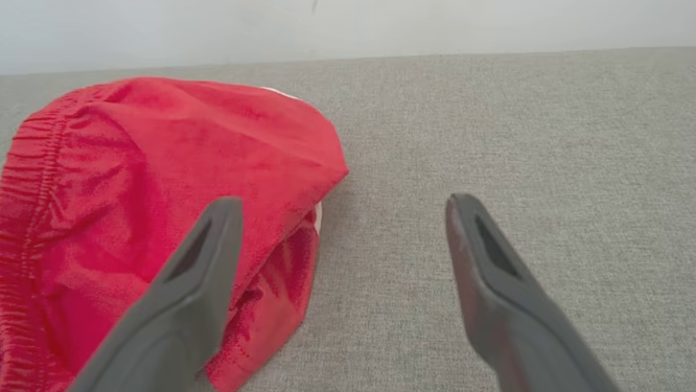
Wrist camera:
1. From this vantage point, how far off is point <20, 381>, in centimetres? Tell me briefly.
The depth of point <20, 381> is 15.9 centimetres.
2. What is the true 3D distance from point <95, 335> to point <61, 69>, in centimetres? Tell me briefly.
The real-world distance between point <95, 335> and point <61, 69> is approximately 59.1 centimetres.
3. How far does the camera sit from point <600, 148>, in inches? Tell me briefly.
The camera sees point <600, 148> at a depth of 11.5 inches.
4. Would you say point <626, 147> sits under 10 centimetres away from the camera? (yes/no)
no
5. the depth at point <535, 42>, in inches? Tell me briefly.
In camera coordinates, point <535, 42> has a depth of 22.1 inches.
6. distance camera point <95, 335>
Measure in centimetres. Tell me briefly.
Relative to the camera, point <95, 335> sits at a depth of 18.3 centimetres.
